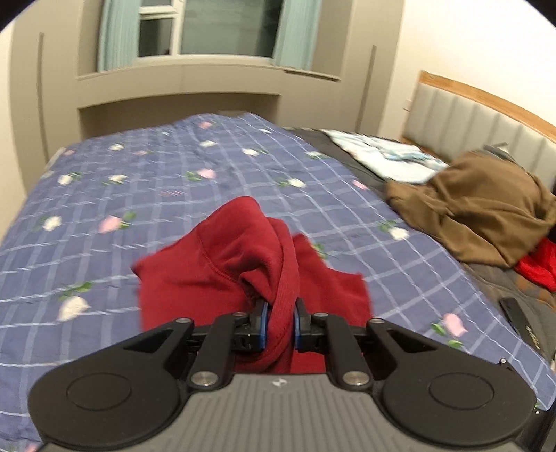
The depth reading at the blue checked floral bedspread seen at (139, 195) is 508 mm.
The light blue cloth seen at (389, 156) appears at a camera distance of 1021 mm.
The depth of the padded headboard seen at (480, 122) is 988 mm.
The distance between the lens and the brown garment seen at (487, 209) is 550 mm.
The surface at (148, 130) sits 939 mm from the camera.
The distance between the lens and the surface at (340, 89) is 1660 mm.
